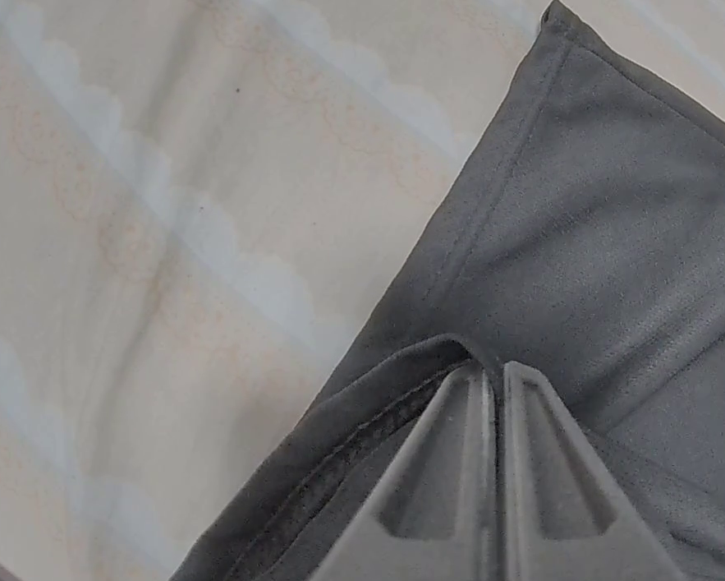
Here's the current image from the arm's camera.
The z-distance from the camera to pixel column 713, row 288 is 135 mm.
In camera coordinates, pixel column 225, row 269 has a depth of 131 mm.
The scene depth at pixel column 309, row 186 is 136 mm.
Seen from the camera, pixel column 617, row 432 lies at a depth of 127 mm.
Along the camera's viewing axis, pixel column 470, row 24 is 150 mm out.
Pixel column 181, row 84 appears at a camera distance of 135 mm.
Pixel column 507, row 191 lies at roughly 136 mm from the camera.
Straight-line distance, pixel column 617, row 432 to pixel column 225, row 269: 132 mm.
